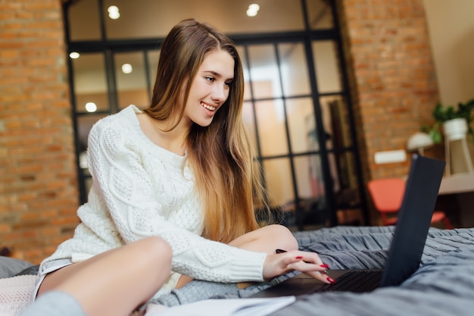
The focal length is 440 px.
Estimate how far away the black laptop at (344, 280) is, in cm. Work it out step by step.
Endpoints: (284, 296), (441, 160)
Physical size ≈ 40.8 cm
Size in the image = √((441 - 284)² + (296 - 160)²) = 208 px
Distance = focal length · physical size / size in the image = 440 · 40.8 / 208 = 86.3 cm
